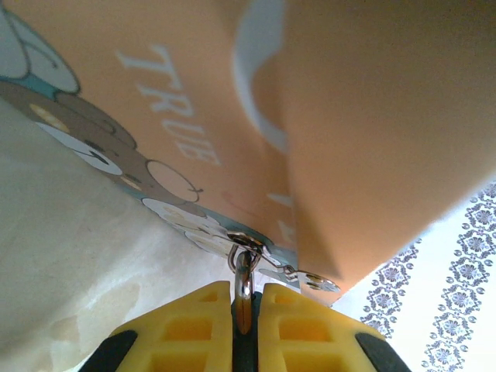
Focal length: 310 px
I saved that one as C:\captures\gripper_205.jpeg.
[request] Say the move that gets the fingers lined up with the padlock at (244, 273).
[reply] Left by 0.0 cm / up by 1.4 cm
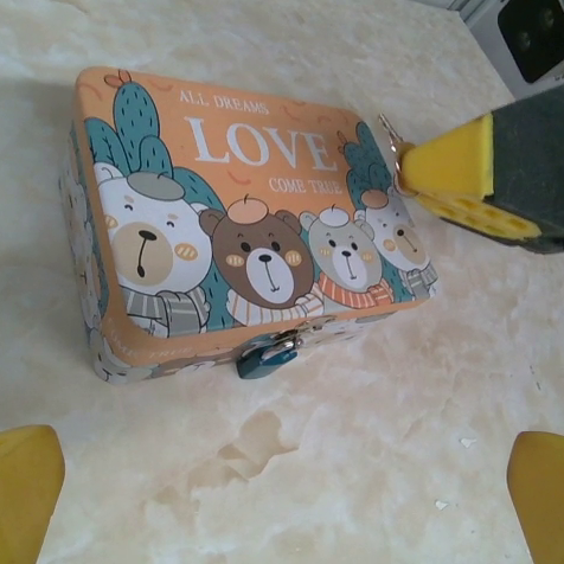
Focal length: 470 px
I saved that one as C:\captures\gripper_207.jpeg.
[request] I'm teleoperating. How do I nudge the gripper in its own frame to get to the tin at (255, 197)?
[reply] Left by 1.4 cm / up by 1.3 cm / forward by 14.3 cm
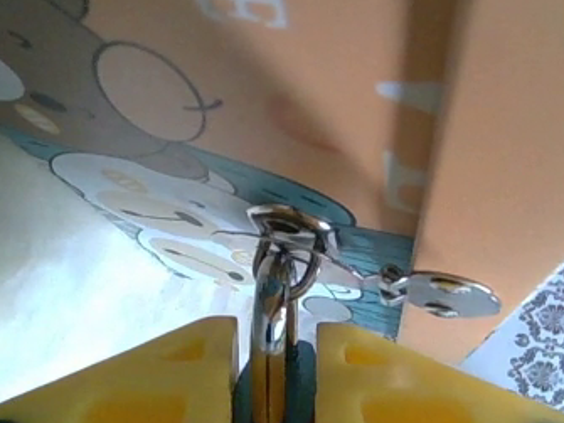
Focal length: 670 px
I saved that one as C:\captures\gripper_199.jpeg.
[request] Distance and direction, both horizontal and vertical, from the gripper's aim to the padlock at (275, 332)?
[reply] Right by 0.0 cm / up by 1.3 cm
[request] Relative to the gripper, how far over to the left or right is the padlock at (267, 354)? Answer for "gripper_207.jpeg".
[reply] Left by 0.9 cm
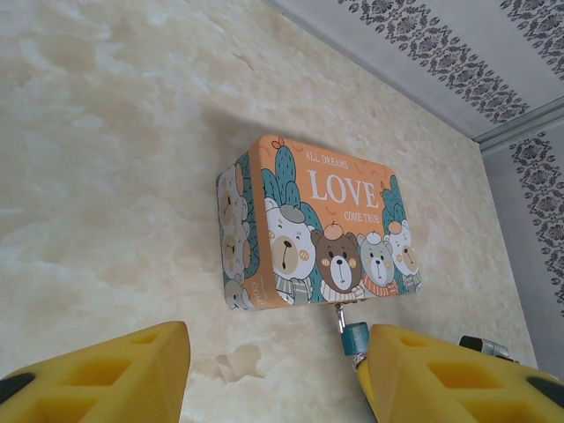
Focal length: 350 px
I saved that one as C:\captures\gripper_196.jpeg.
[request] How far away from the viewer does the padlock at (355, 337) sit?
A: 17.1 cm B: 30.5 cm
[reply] B: 30.5 cm
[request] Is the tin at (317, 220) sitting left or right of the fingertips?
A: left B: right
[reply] B: right
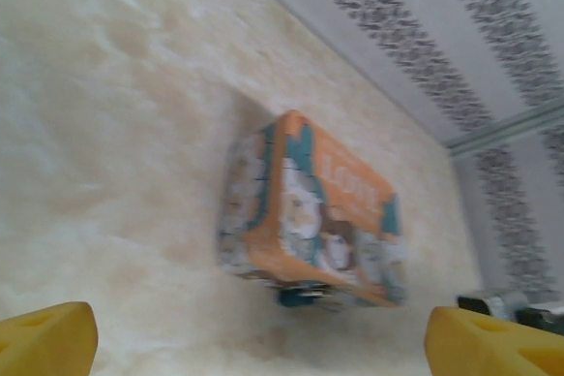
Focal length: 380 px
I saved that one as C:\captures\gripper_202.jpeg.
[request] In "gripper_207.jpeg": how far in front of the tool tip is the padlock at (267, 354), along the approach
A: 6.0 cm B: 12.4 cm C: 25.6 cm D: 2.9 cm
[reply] B: 12.4 cm
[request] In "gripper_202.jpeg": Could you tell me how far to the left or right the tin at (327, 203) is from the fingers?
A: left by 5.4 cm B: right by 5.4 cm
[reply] B: right by 5.4 cm
